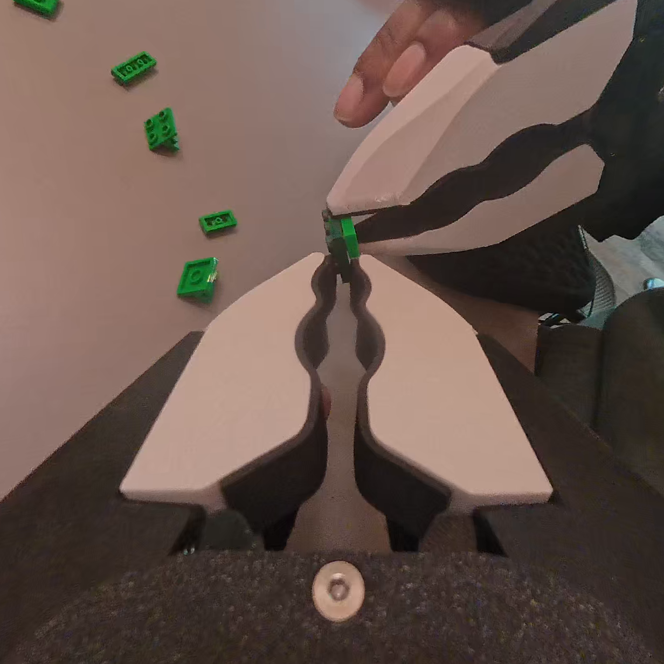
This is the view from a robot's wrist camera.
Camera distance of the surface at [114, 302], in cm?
17.5 centimeters
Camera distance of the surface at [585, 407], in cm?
24.9 centimeters
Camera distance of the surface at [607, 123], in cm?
13.5 centimeters
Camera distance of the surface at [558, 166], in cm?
13.0 centimeters
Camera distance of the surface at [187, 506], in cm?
6.5 centimeters
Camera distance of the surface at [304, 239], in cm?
22.7 centimeters
